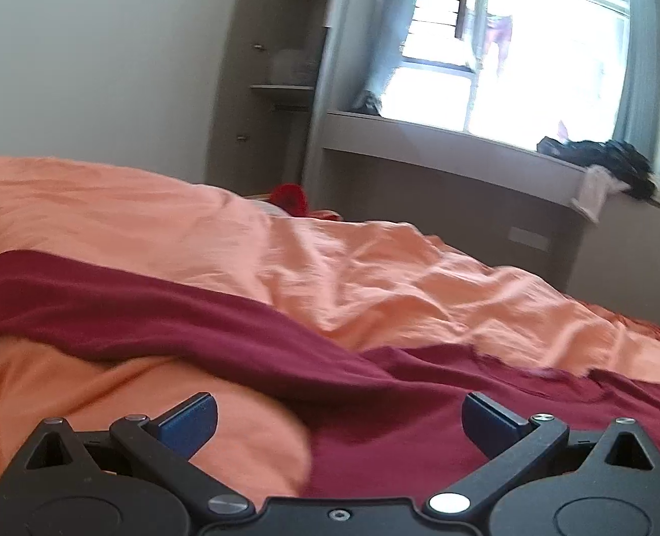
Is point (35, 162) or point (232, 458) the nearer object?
point (232, 458)

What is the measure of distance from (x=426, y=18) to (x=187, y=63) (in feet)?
5.288

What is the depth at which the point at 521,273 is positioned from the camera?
2.294ft

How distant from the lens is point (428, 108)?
2285mm

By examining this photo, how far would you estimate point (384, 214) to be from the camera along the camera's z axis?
7.848 feet

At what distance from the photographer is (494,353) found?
0.410 metres

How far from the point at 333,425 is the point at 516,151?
5.538 ft

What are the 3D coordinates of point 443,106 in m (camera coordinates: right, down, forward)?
(0.724, -1.075, 2.251)

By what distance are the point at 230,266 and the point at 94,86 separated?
132.6cm

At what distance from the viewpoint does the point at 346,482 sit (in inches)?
7.40

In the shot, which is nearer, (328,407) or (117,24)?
(328,407)

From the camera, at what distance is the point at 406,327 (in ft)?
1.454

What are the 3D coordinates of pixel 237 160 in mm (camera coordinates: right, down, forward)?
(-550, -647, 2158)

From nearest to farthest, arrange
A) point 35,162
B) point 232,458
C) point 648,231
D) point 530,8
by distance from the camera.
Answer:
1. point 232,458
2. point 35,162
3. point 648,231
4. point 530,8

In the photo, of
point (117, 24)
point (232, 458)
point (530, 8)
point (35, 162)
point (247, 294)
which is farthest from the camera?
point (530, 8)

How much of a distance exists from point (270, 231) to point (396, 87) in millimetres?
1968

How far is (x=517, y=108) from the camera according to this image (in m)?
2.105

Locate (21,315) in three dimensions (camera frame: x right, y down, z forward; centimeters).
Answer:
(-24.7, 3.0, 22.5)

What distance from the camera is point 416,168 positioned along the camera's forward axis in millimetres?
2239

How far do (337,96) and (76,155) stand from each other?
4.324 feet

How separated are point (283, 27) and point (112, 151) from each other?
1.368 metres

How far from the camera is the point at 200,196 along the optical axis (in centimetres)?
79.3

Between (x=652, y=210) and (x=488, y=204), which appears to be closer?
(x=652, y=210)
